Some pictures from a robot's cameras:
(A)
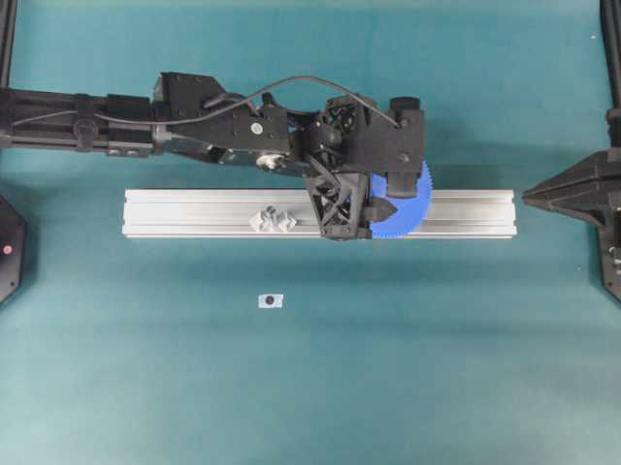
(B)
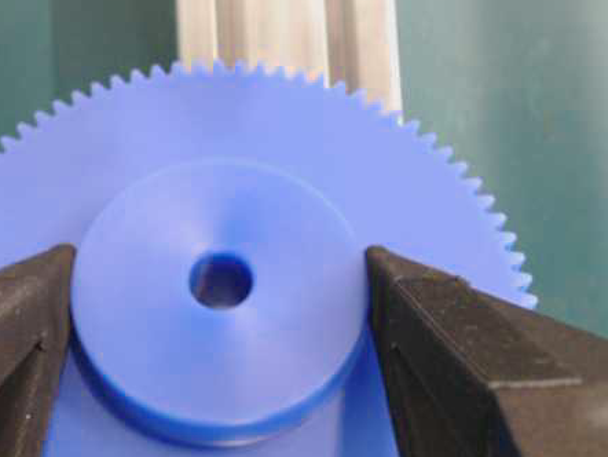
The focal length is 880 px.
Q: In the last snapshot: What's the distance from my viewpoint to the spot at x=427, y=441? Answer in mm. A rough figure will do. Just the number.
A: 134
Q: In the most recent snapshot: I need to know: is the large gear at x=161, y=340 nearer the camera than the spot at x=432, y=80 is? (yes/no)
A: yes
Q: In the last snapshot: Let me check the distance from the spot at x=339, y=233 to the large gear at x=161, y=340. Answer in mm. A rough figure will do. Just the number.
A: 38
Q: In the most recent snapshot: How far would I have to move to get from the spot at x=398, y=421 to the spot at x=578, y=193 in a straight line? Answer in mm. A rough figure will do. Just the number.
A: 105
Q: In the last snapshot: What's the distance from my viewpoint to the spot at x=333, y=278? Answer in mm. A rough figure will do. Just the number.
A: 160
